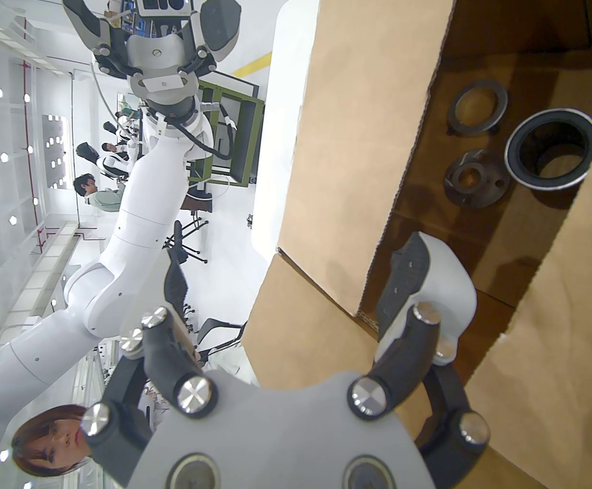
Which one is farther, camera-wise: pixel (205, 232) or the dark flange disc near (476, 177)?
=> pixel (205, 232)
